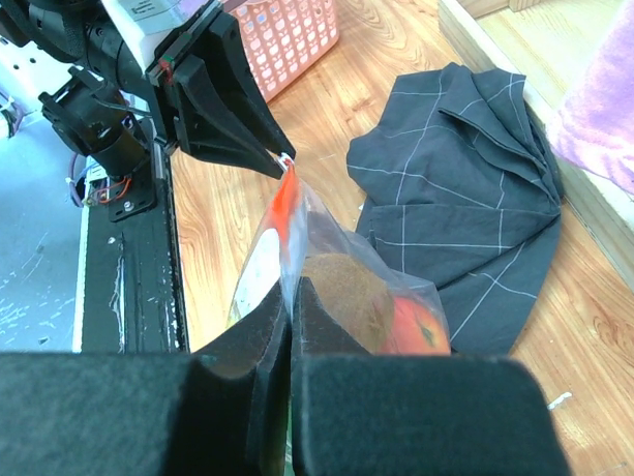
Depth of the point at (x=217, y=284) from the viewer (centimeters)? Round it. -> 45
Okay, how far behind the point at (x=307, y=417) does the point at (x=266, y=108) sit (centimeters)? Round it. -> 29
Distance, the point at (x=266, y=108) to the point at (x=307, y=417) (centimeters)? Round it. -> 31
Now find how far the point at (x=595, y=320) is from the point at (x=230, y=87). Measure in centimeters. Round it. -> 35
I'm trying to tell which is farther from the camera, the point at (x=46, y=27) or the point at (x=595, y=320). -> point at (x=595, y=320)
Now find how far the point at (x=433, y=316) is from the point at (x=217, y=284). Measure in centimeters. Round it. -> 26
So how far away from us is the point at (x=230, y=87) in this picture (centimeters)? Round it. -> 30
Let me know the depth of the point at (x=433, y=316). Measure in centimeters. Round it. -> 27
